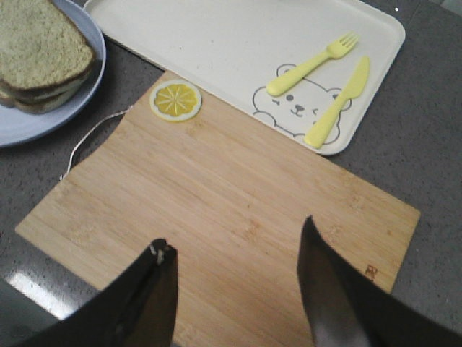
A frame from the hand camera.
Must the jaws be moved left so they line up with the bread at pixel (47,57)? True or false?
true
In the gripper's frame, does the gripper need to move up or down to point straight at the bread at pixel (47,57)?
up
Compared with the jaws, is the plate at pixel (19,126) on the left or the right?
left
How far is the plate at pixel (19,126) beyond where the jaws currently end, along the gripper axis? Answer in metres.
0.277 metres
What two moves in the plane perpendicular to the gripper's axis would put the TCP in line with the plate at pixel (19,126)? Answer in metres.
left 0.231 metres, down 0.026 metres
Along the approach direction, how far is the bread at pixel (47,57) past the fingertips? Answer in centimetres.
28.9 centimetres
